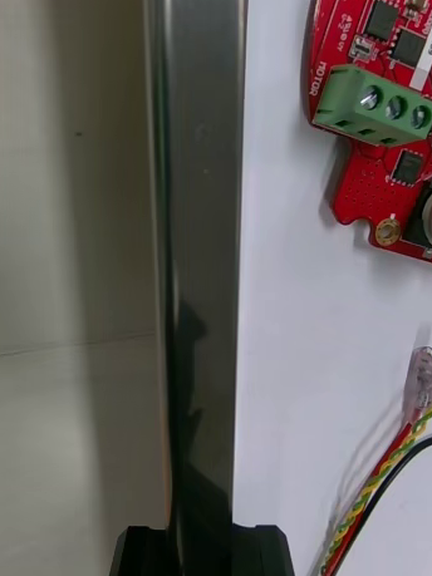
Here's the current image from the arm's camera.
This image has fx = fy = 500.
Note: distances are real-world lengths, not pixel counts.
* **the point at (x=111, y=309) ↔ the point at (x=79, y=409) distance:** 1 inch.
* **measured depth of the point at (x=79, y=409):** 4 inches.
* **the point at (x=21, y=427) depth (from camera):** 4 inches.
